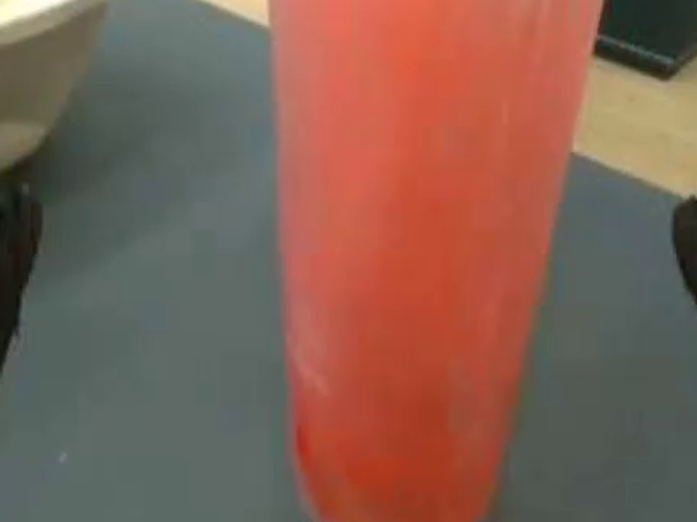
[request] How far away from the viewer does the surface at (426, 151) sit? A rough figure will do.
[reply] 14 cm
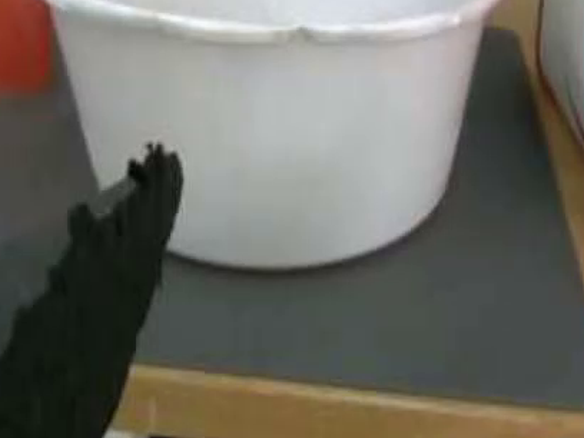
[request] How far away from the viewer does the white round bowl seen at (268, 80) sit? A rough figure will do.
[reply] 27 cm
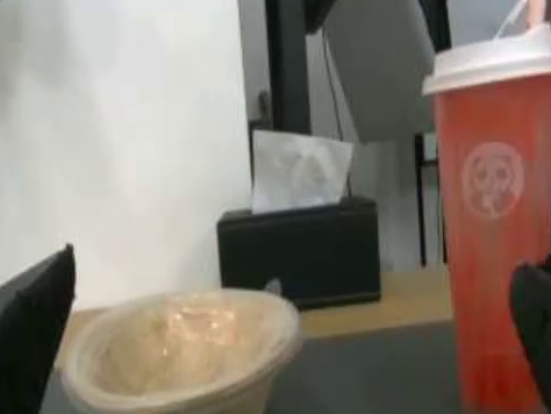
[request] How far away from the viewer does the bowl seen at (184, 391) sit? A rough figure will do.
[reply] 28 cm
